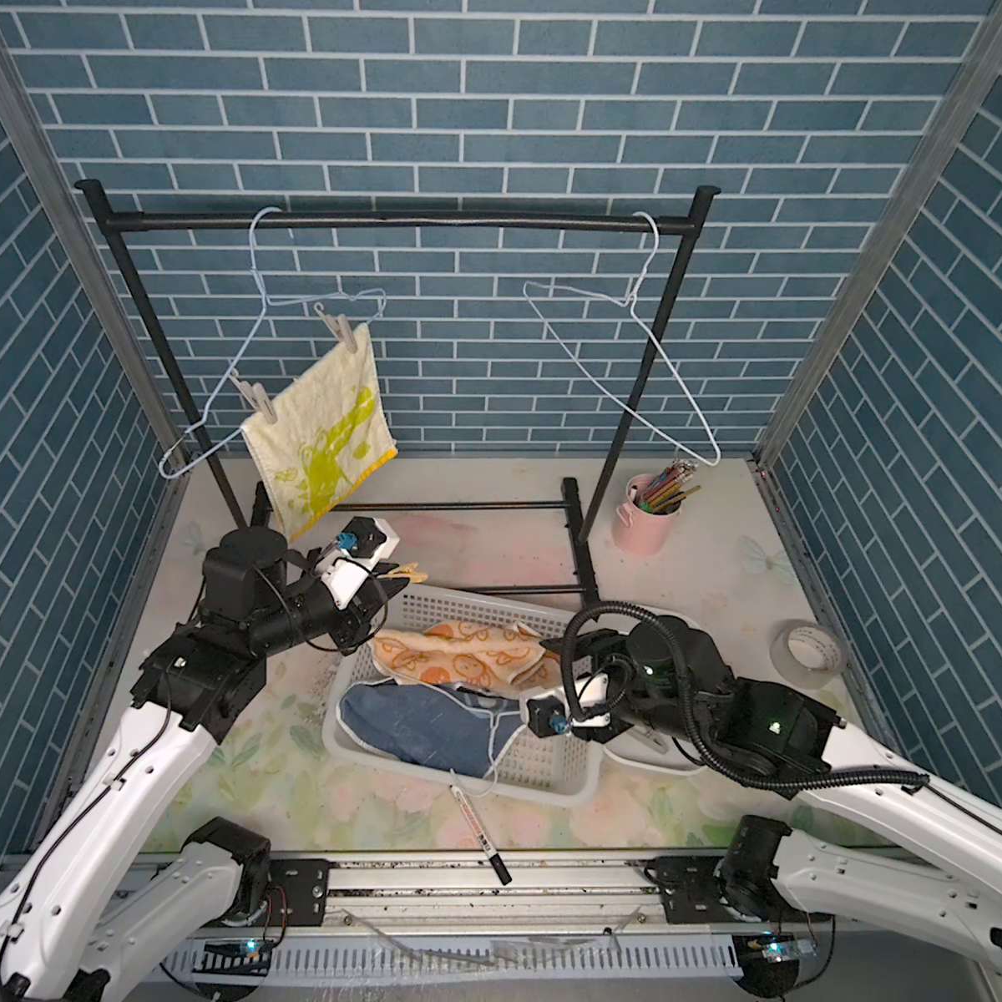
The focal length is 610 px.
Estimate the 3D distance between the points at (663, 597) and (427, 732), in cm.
46.6
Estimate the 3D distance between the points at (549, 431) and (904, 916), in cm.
88.5
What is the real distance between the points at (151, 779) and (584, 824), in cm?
57.6
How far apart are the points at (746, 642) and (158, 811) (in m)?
0.866
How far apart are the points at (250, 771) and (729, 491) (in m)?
0.974
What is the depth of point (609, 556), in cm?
110.3
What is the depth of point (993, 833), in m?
0.443
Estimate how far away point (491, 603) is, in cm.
90.4
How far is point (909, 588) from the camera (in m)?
0.890
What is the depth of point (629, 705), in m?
0.606
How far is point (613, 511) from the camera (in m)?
1.056
